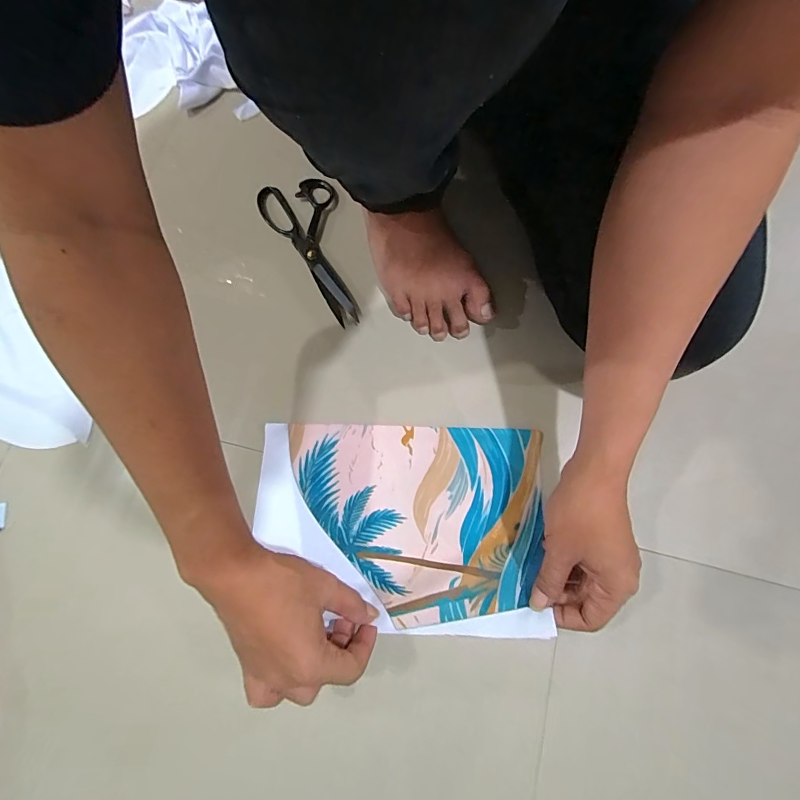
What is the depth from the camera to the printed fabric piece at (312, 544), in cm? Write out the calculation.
Edges: (265, 432), (554, 638)
Real span across the line of sight: about 35.1 cm
Span in pixels = sqrt((554 - 265)^2 + (638 - 432)^2) = 355 px
Focal length: about 410 px
Distance = focal length * real span / span in pixels = 410 * 35.1 / 355 = 40.5 cm
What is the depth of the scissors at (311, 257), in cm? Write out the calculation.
Edges: (261, 189), (359, 323)
Real span across the line of sight: about 20.5 cm
Span in pixels = sqrt((359 - 261)^2 + (323 - 189)^2) = 166 px
Distance = focal length * real span / span in pixels = 410 * 20.5 / 166 = 50.6 cm
